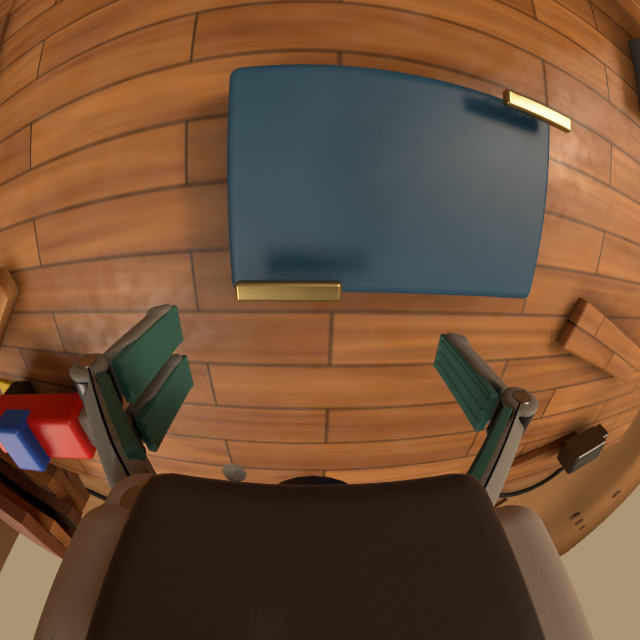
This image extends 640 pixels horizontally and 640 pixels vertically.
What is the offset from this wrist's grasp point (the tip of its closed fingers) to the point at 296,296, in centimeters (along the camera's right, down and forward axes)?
(-1.1, -2.9, 5.5)

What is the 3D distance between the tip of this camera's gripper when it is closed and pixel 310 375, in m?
0.18

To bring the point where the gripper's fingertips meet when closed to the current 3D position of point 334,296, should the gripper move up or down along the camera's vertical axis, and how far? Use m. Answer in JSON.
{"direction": "up", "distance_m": 0.029}

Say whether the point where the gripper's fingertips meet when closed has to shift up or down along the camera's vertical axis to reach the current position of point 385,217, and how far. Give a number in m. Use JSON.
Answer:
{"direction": "up", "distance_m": 0.084}

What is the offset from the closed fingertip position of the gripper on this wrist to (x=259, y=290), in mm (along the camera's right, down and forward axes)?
(-35, -33, 53)

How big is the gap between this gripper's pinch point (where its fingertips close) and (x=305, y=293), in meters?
0.06

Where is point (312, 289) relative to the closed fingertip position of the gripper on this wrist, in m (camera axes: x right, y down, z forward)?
(-0.001, -0.033, 0.053)

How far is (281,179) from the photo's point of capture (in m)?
0.18

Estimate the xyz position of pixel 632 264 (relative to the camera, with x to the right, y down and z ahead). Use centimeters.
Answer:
(46.9, -8.3, 25.2)

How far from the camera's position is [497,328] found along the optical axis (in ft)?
0.94

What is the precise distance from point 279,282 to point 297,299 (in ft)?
0.05

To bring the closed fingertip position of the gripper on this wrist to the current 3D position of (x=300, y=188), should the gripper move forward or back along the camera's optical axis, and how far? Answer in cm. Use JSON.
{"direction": "forward", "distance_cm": 4.8}

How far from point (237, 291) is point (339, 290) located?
66 mm

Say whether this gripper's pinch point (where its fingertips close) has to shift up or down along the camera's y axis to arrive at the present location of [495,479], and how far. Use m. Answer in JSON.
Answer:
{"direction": "down", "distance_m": 0.028}

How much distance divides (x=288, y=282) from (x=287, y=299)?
0.01 metres

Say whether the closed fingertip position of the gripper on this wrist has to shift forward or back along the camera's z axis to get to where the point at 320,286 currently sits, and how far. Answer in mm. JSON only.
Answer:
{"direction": "forward", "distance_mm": 53}

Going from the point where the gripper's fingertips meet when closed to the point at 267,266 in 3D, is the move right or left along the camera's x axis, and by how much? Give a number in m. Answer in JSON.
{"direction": "left", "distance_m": 0.033}

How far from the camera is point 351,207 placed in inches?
7.35

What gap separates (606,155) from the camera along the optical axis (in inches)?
7.60

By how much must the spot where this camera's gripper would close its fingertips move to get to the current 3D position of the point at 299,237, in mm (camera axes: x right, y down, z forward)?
(-10, -70, 62)
